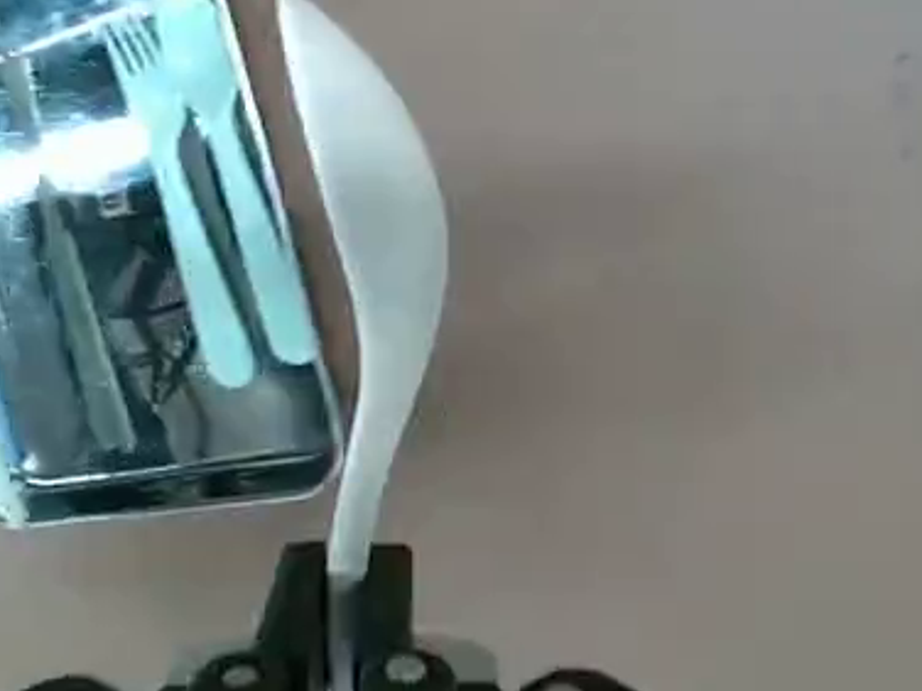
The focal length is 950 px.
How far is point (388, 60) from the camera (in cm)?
35.6
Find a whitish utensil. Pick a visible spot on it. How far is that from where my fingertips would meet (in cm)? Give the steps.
Where the fingertips would meet: pixel (353, 584), depth ≈ 15.6 cm
Whitish utensil: pixel (133, 50), depth ≈ 38.6 cm
Ahead = object depth - fingertip depth = 38.6 - 15.6 = 23.0 cm
Right of the fingertips ≈ -10.2 cm
Down from the fingertips ≈ -13.7 cm
Straight-line distance = sqrt(ahead^2 + right^2 + down^2) = sqrt(23.0^2 + (-10.2)^2 + (-13.7)^2) = 28.6 cm
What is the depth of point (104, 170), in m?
0.40
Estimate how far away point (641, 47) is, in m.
0.33
